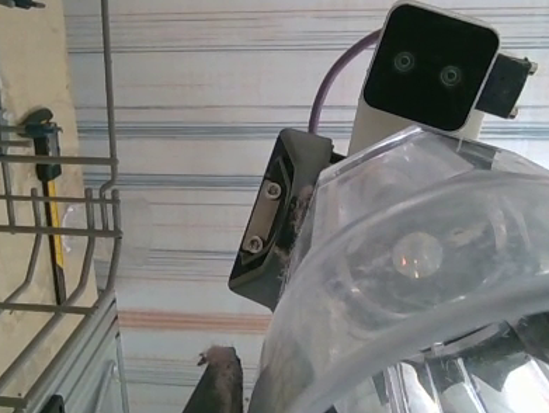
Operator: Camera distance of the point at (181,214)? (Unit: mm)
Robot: around 780 mm
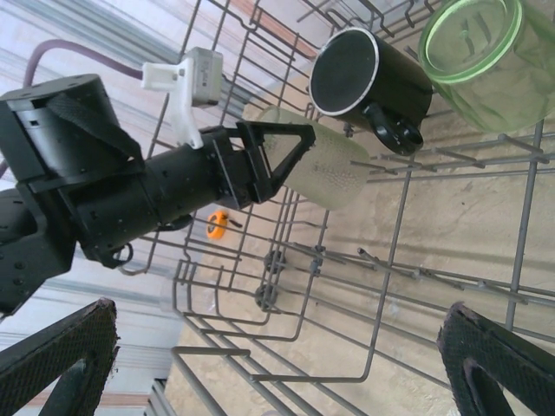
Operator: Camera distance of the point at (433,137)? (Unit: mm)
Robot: around 375 mm
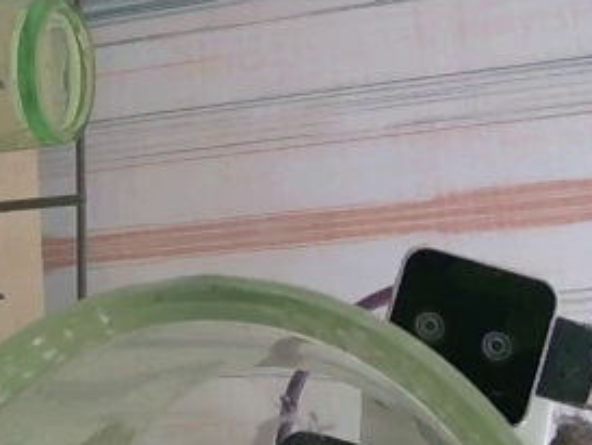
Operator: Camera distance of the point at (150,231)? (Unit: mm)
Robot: around 764 mm
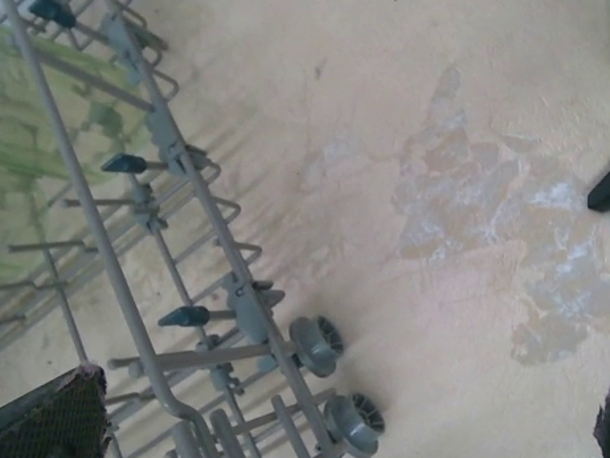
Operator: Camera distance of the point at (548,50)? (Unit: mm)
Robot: around 277 mm
